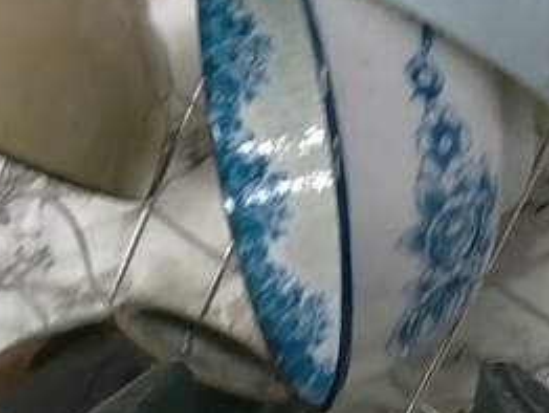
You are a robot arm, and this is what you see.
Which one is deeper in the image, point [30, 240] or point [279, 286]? point [30, 240]
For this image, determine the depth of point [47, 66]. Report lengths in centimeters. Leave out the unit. 23.7
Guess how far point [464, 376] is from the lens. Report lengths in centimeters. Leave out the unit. 25.4
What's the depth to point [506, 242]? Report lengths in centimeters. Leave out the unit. 25.1
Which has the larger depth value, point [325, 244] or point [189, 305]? point [189, 305]
